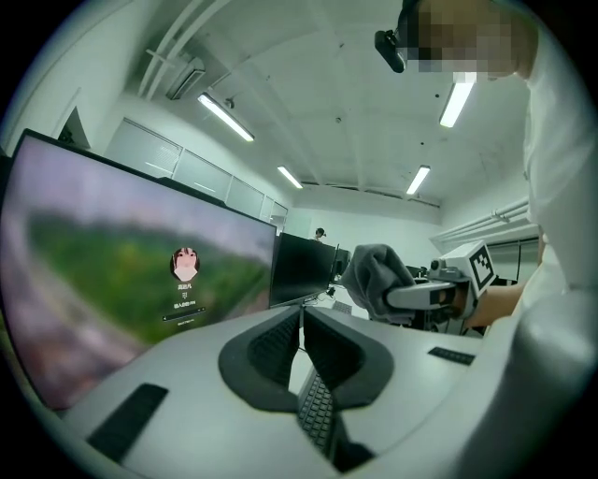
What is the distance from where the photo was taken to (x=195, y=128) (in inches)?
74.23

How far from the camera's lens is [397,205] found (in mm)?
3875

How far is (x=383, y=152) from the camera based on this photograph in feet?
8.470

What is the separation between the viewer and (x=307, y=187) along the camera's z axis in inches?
200.05

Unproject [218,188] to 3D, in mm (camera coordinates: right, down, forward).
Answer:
(-1790, -1080, 2698)

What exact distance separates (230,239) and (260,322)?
0.237m

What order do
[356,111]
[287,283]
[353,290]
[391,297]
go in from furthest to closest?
[356,111] → [287,283] → [353,290] → [391,297]

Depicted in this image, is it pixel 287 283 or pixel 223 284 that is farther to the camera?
pixel 287 283

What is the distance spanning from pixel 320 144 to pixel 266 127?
1.328 meters

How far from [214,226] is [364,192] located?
16.156ft

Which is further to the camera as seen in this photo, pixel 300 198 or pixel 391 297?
pixel 300 198

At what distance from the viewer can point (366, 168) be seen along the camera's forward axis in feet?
10.933

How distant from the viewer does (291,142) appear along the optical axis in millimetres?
3051

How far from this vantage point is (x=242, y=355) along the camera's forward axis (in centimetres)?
4.7

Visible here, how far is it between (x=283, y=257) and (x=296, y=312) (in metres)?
0.481

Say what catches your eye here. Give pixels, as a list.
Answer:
- lit monitor (122, 272)

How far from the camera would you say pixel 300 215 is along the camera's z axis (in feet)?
16.376

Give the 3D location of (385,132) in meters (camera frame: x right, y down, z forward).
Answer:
(1.585, -1.997, 2.045)
